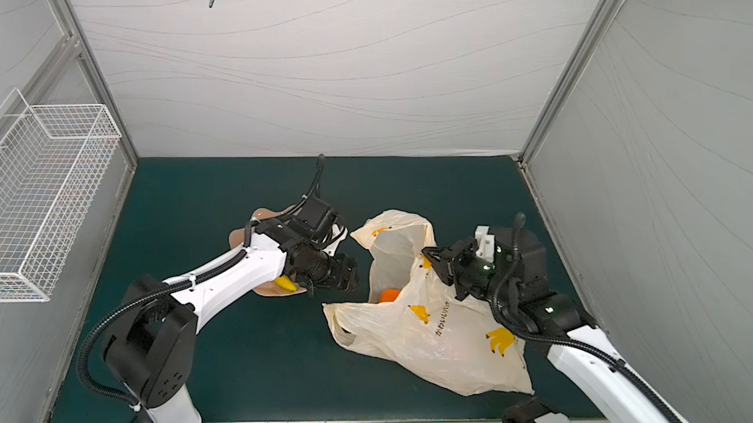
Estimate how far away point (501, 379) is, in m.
0.735
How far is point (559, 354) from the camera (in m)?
0.528
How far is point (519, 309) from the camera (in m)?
0.586
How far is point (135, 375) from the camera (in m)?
0.459
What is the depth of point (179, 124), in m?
1.180
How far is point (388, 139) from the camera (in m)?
1.211
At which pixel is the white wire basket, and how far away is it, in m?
(7, 219), 0.702 m
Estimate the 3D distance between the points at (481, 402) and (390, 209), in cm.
41.1
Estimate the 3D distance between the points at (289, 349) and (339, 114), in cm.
64.2
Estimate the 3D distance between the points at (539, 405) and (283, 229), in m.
0.511
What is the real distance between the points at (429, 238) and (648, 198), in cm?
45.6
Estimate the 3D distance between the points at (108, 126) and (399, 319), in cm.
64.8
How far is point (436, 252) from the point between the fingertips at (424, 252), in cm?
2.8
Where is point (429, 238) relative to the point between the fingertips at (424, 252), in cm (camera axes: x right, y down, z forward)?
1.2, -2.7, 0.3
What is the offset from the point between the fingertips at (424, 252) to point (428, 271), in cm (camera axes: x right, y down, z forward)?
-0.2, 3.0, -3.8
